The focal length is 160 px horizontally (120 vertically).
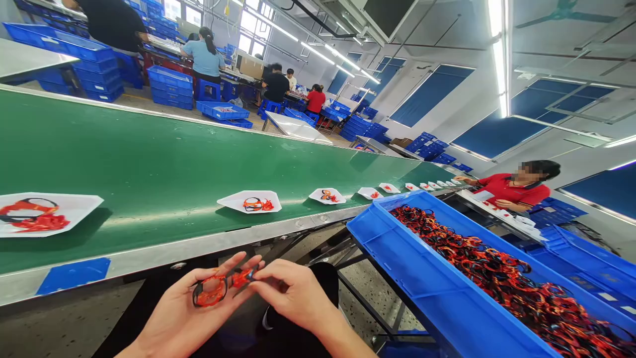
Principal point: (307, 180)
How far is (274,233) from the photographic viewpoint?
0.332m

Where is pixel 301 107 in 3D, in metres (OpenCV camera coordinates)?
(-0.193, -3.005, 4.848)

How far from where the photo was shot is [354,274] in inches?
42.56

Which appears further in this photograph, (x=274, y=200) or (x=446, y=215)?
(x=446, y=215)

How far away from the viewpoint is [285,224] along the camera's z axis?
36.1cm

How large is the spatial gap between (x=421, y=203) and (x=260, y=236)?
0.623 metres

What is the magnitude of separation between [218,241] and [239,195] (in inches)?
4.72

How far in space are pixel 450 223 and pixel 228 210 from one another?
0.739m

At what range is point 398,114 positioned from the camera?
284.09 inches

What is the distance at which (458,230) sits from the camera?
0.551 metres

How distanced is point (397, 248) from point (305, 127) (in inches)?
224.51

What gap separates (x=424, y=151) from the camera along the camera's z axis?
19.691 ft

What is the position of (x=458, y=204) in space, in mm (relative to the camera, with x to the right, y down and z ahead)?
(1497, 315, 1540)

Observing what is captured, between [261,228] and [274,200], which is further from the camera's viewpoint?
[274,200]

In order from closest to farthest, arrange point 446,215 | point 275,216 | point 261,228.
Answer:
point 261,228
point 275,216
point 446,215

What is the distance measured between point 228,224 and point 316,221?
20.7cm

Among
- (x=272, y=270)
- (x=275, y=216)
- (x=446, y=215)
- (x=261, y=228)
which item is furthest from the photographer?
(x=446, y=215)

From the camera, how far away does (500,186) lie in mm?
1551

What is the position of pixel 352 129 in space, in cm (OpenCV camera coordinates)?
(128.9, -192.0, 447.2)

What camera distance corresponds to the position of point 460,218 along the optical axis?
545 millimetres

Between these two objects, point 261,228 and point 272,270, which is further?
point 261,228

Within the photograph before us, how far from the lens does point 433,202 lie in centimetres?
59.5

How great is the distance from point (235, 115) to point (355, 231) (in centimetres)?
269.3
